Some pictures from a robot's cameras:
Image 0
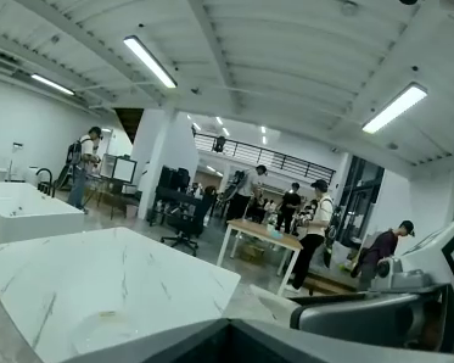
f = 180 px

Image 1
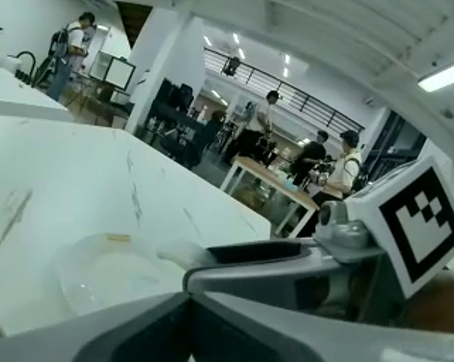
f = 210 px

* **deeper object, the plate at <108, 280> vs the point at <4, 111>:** The point at <4, 111>
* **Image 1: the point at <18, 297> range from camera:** 0.11 m
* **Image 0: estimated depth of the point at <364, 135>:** 3.04 m
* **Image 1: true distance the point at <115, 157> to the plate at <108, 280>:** 0.41 m
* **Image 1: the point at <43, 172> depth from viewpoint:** 0.28 m
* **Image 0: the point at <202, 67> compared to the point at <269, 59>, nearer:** The point at <269, 59>
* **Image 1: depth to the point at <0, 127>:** 0.30 m
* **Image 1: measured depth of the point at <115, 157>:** 0.52 m
